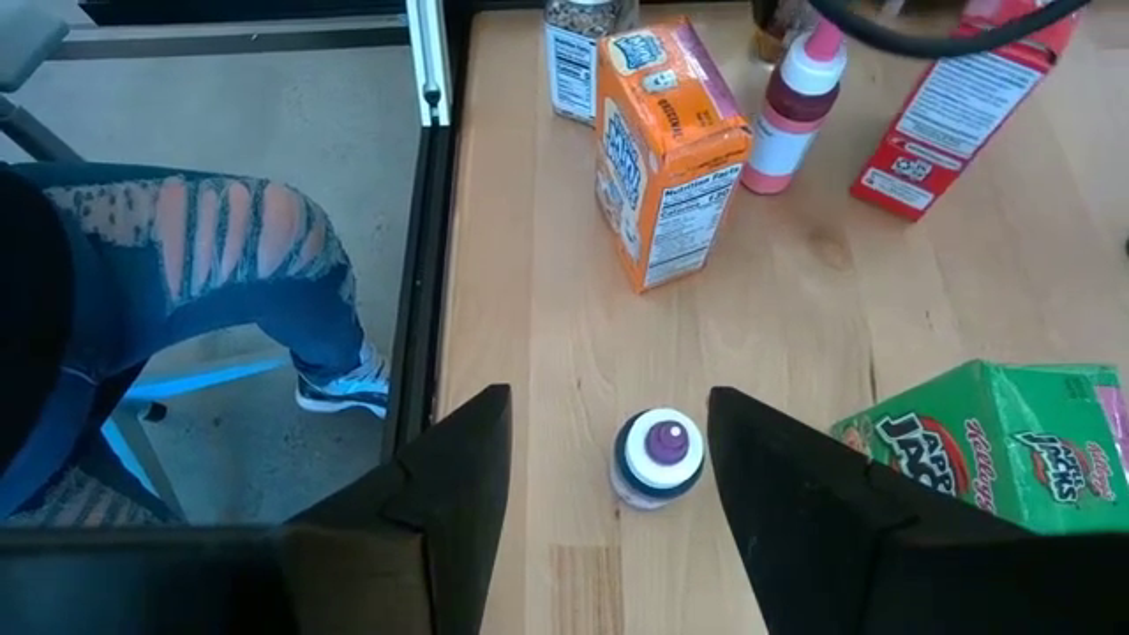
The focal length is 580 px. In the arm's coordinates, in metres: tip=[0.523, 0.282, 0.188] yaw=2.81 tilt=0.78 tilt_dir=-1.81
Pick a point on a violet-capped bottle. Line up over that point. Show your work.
Violet-capped bottle: at (662, 448)
Going straight down, the gripper lands at: (616, 503)
Gap right in the image ≈ 0.016 m
Gap up in the image ≈ 0.011 m
Image right, in the arm's axes = (cos(yaw), sin(yaw)) = (cos(2.81), sin(2.81)) = (-0.946, 0.326)
Image up, in the arm's axes = (-sin(yaw), cos(yaw)) = (-0.326, -0.946)
Move = gap right * image right + gap up * image up = 0.016 * (-0.946, 0.326) + 0.011 * (-0.326, -0.946) = (-0.019, -0.005) m
Target = tip + move = (0.523, 0.282) + (-0.019, -0.005) = (0.504, 0.277) m
Length of the move = sqrt((-0.019)^2 + (-0.005)^2) = 0.01965 m
Lined up before the move (within 0.02 m)? 0.01965 < 0.02, so yes
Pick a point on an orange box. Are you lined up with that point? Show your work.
Orange box: at (667, 150)
Going straight down, the gripper lands at: (616, 503)
Gap right in the image ≈ 0.023 m
Gap up in the image ≈ 0.119 m
Image right, in the arm's axes = (cos(yaw), sin(yaw)) = (cos(2.81), sin(2.81)) = (-0.946, 0.326)
Image up, in the arm's axes = (-sin(yaw), cos(yaw)) = (-0.326, -0.946)
Move = gap right * image right + gap up * image up = 0.023 * (-0.946, 0.326) + 0.119 * (-0.326, -0.946) = (-0.061, -0.105) m
Target = tip + move = (0.523, 0.282) + (-0.061, -0.105) = (0.462, 0.177) m
Length of the move = sqrt((-0.061)^2 + (-0.105)^2) = 0.121 m
Lined up (within 0.02 m)? 0.121 >= 0.02, so no
